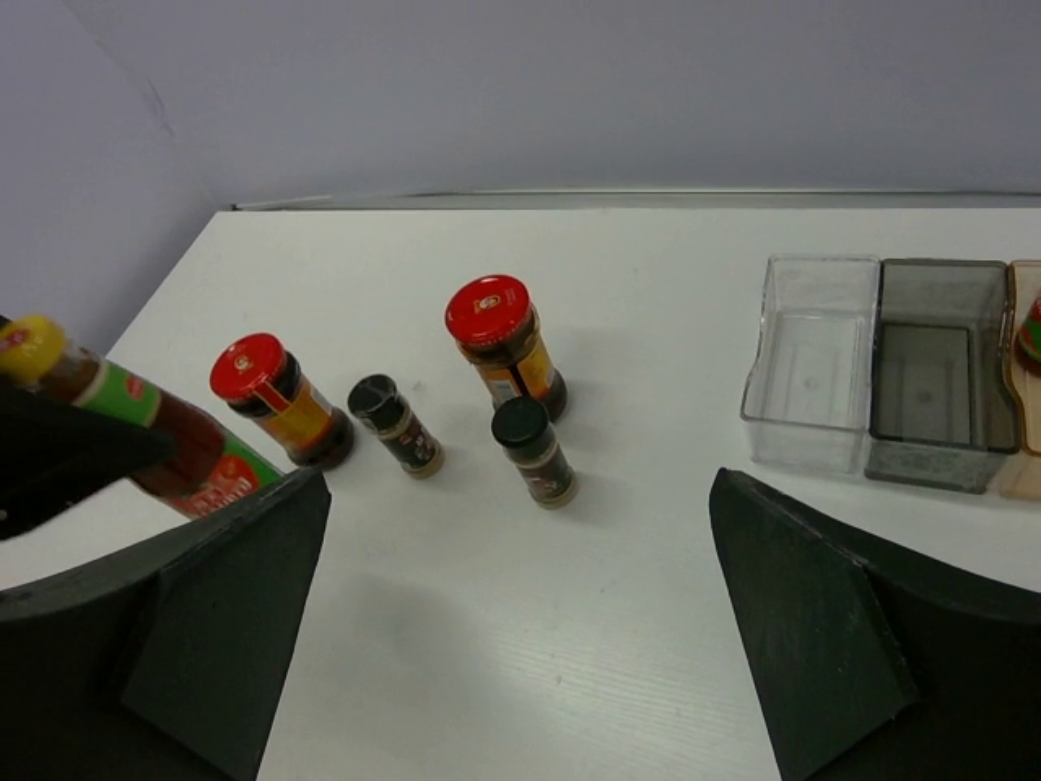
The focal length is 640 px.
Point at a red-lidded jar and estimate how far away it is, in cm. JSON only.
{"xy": [490, 318], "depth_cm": 46.3}
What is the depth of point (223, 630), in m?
0.099
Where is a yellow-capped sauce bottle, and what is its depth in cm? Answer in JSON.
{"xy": [212, 471], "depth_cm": 35.9}
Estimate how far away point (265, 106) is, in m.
0.801
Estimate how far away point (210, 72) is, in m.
0.780
